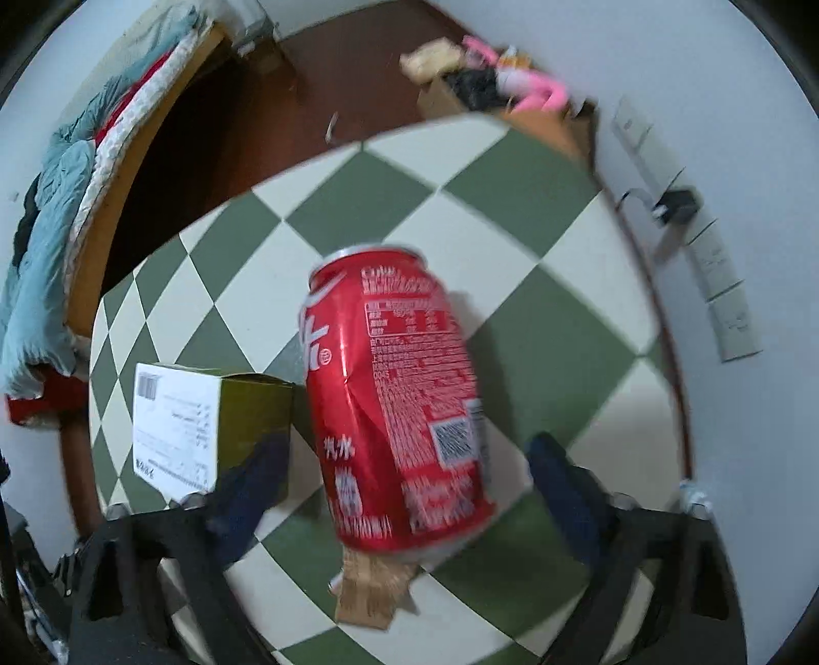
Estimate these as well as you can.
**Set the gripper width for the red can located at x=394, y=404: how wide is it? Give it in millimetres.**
62 millimetres or so.

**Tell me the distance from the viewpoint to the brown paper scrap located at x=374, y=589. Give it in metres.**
I'd say 0.131 metres.

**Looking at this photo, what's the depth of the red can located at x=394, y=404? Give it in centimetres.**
Roughly 10.1 centimetres.

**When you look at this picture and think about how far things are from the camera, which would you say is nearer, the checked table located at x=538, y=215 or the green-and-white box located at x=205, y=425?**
I'd say the green-and-white box.

